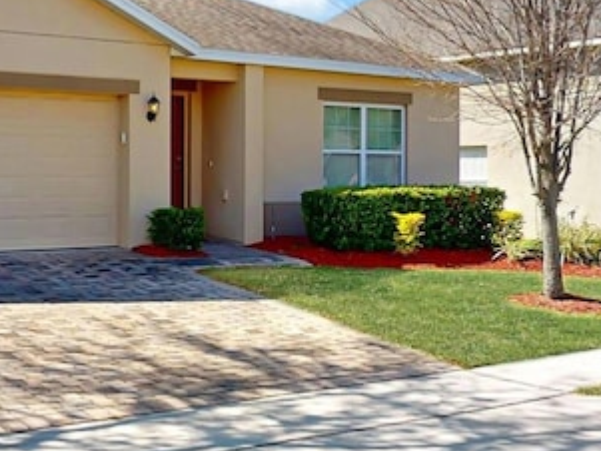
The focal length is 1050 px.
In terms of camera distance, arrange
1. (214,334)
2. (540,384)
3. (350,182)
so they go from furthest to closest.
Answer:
(350,182) > (214,334) > (540,384)

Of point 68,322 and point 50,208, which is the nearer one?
point 68,322

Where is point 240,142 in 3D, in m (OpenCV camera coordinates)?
(-1.02, -1.43, 18.06)

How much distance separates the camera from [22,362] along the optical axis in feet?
31.4

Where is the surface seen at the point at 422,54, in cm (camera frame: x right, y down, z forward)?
(179, -250, 1526)

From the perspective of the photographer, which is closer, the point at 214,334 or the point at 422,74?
the point at 214,334

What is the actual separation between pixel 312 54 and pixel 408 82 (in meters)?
2.44

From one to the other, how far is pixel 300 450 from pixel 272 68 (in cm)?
1195

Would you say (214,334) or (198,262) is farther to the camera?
(198,262)

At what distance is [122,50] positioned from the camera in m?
16.4

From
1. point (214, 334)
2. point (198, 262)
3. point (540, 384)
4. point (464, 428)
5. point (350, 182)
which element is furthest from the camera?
point (350, 182)

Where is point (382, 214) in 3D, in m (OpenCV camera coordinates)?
(1.35, -0.19, 17.31)

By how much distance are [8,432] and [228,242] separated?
10.8 m

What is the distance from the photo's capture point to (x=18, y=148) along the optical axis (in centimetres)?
1570

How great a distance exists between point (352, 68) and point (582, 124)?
259 inches

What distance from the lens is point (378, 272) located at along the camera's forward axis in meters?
15.6

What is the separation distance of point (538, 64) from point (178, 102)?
27.4 feet

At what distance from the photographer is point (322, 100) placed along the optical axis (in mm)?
19192

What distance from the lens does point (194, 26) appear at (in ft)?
60.5

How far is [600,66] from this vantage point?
42.6 feet

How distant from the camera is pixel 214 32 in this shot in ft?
60.4

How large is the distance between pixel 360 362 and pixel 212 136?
31.0 feet

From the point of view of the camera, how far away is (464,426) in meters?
8.00
